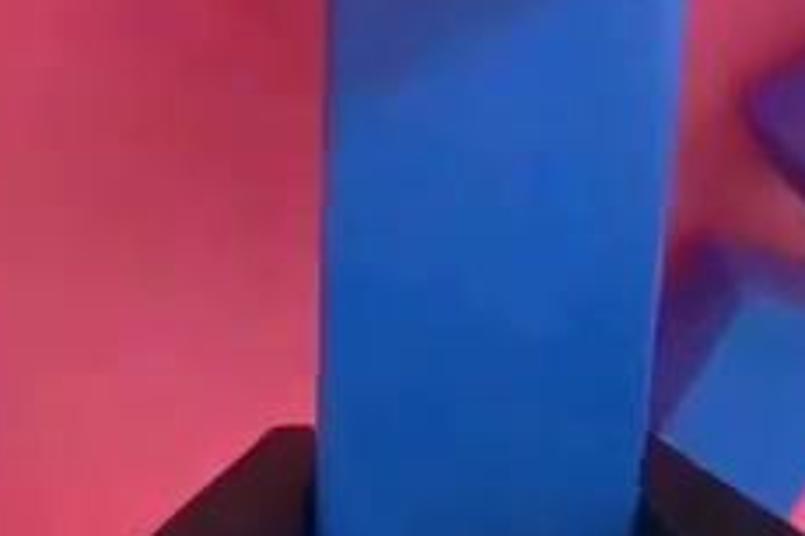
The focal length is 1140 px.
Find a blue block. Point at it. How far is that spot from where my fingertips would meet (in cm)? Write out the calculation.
Where the fingertips would meet: pixel (455, 484), depth ≈ 11.0 cm
Blue block: pixel (502, 208), depth ≈ 8.0 cm
Ahead = object depth - fingertip depth = 8.0 - 11.0 = -3.0 cm
Right of the fingertips ≈ 0.1 cm
Down from the fingertips ≈ -2.5 cm
Straight-line distance = sqrt(ahead^2 + right^2 + down^2) = sqrt((-3.0)^2 + 0.1^2 + (-2.5)^2) = 3.9 cm
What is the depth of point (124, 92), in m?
0.13
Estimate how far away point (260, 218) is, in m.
0.14
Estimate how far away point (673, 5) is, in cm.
7.6
